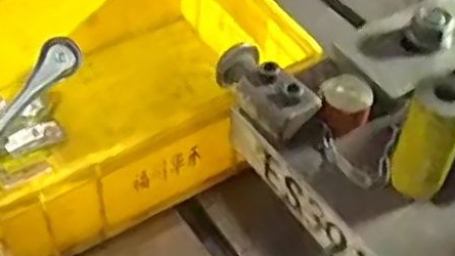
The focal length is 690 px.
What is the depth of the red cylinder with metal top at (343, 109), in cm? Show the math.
Opposite edges: (343, 73), (343, 136)
Real size ≈ 5.1 cm
Size in the image = 136 − 73 = 63 px
Distance from the camera = focal length × real size / size in the image = 690 × 5.1 / 63 = 55.9 cm
